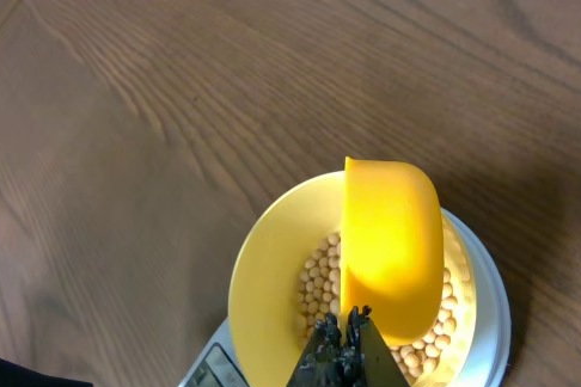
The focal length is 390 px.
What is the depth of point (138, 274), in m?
0.349
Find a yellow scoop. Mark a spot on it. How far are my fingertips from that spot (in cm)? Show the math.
Where the fingertips would meet: pixel (331, 355), depth ≈ 9.5 cm
Yellow scoop: pixel (392, 214), depth ≈ 11.5 cm
Ahead = object depth - fingertip depth = 11.5 - 9.5 = 2.0 cm
Right of the fingertips ≈ 1.8 cm
Down from the fingertips ≈ -3.4 cm
Total distance = √(ahead² + right² + down²) = √(2.0² + 1.8² + (-3.4)²) = 4.3 cm
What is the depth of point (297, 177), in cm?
30.8
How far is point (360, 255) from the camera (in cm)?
11.1
